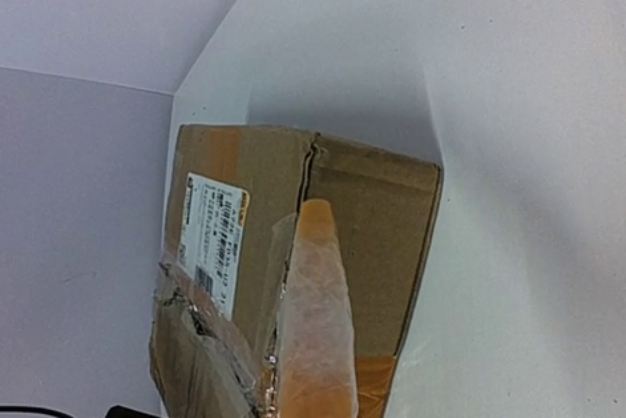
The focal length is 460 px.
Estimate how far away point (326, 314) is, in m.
0.104
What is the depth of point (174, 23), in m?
0.613
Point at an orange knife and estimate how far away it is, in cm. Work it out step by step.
Pixel: (314, 349)
Edge pixels: (278, 364), (354, 364)
Apparent size = 354 - 278 = 76 px
Physical size ≈ 1.6 cm
Distance from the camera = focal length * physical size / apparent size = 460 * 1.6 / 76 = 9.7 cm
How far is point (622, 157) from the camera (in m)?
0.140
